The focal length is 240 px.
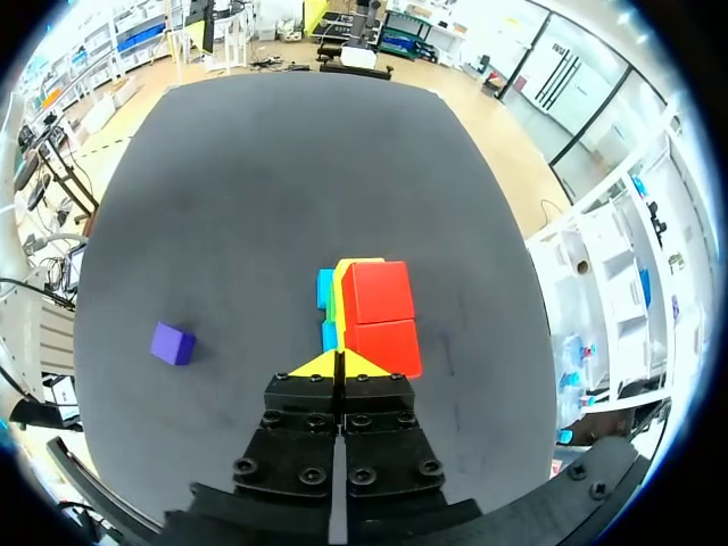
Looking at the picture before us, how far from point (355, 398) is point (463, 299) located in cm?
23.3

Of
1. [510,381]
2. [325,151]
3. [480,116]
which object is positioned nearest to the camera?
[510,381]

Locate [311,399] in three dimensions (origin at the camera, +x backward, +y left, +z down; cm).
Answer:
(-6.7, 1.2, 4.3)

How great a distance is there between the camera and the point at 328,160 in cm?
29.9

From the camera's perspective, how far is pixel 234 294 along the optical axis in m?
0.212

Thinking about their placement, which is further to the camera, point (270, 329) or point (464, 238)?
point (464, 238)

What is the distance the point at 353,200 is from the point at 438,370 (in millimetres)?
215

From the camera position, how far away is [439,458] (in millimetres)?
182

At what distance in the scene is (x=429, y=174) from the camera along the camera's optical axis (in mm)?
330

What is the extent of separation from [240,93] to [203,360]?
45.0 cm

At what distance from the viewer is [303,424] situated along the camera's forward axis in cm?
5.9

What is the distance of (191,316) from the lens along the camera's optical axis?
0.193 m

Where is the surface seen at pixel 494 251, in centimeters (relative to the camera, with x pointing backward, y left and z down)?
(-30.0, -20.9, -1.9)

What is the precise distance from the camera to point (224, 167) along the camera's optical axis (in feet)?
0.870

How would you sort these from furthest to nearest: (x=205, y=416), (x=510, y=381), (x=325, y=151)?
(x=325, y=151) → (x=510, y=381) → (x=205, y=416)

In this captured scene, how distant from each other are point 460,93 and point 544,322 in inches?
135.28

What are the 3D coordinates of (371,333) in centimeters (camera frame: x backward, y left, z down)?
(-10.8, -1.0, 3.2)

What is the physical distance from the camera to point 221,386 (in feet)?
0.578

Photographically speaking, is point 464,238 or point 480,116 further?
point 480,116

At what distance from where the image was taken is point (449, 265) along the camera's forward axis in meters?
0.274

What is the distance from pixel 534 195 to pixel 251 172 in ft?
8.396

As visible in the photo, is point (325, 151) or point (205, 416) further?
point (325, 151)

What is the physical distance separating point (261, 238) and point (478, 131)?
2.689 meters
